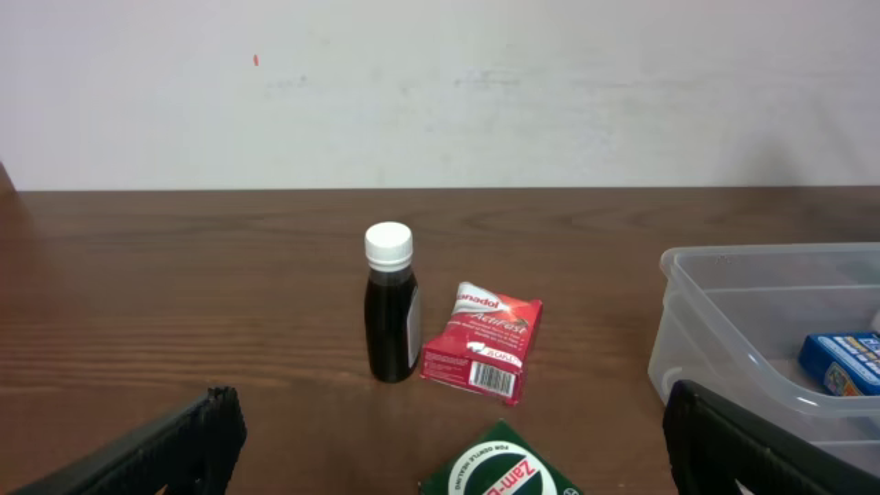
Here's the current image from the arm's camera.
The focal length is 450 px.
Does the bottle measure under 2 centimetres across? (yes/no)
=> no
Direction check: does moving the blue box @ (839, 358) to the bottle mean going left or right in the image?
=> left
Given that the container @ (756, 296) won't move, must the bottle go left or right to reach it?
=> right
